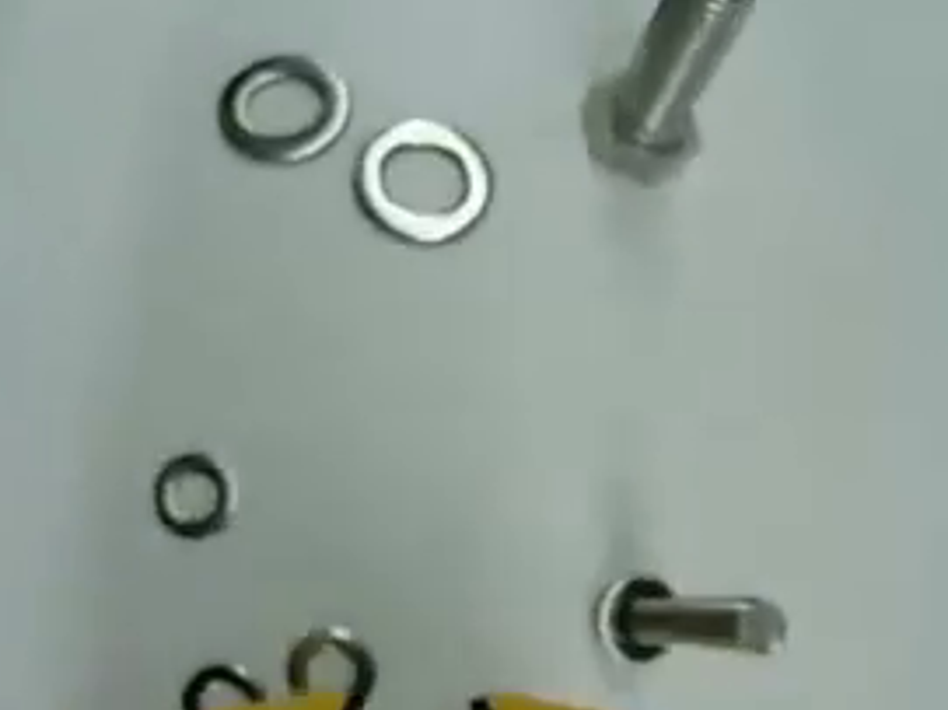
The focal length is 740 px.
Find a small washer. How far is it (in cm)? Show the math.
Pixel: (414, 138)
Endpoints: (358, 181), (487, 181)
Size in the image = 487 - 358 = 129 px
True size ≈ 3.3 cm
Depth = focal length · true size / size in the image = 740 · 3.3 / 129 = 18.9 cm
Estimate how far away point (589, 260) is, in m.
0.178
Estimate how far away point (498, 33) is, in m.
0.199
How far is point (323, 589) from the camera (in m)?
0.154
